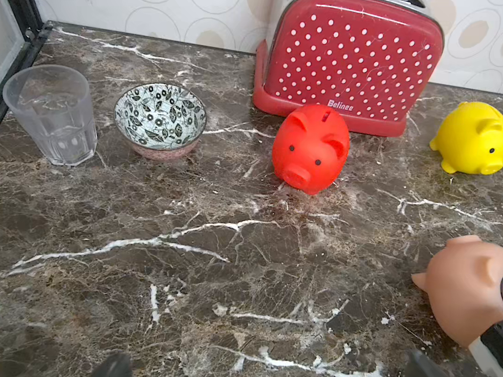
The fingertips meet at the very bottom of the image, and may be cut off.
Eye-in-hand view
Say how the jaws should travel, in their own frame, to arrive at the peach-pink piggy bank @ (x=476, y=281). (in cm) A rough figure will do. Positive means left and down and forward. [-22, 14, 19]
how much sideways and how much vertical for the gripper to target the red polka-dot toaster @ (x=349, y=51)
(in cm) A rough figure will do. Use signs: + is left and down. [-12, -6]
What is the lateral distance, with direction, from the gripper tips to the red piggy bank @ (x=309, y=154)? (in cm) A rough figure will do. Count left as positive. -5
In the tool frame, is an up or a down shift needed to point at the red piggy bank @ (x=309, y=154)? down
